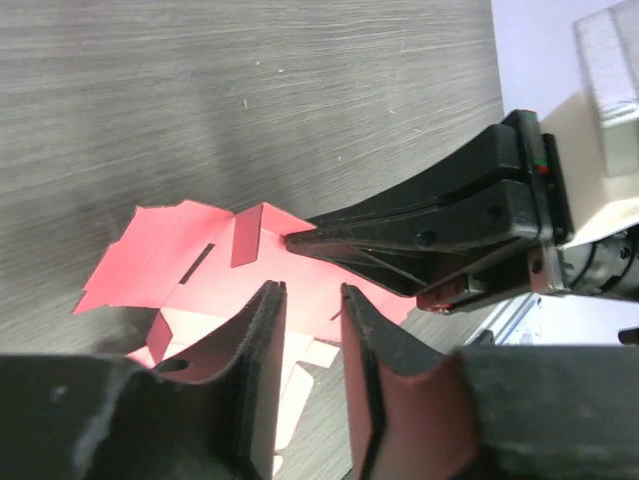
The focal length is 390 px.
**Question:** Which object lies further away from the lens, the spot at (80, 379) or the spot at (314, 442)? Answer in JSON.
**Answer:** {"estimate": "spot at (314, 442)"}

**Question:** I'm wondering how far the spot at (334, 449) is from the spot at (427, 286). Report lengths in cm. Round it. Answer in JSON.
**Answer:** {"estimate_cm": 24}

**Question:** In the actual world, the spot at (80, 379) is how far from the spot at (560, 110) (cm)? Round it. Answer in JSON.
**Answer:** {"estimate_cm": 19}

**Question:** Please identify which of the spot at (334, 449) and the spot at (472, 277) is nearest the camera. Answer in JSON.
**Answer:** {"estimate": "spot at (472, 277)"}

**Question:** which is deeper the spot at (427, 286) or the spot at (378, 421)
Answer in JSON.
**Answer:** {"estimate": "spot at (427, 286)"}

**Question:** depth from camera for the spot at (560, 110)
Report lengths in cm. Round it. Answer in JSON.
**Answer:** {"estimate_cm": 16}

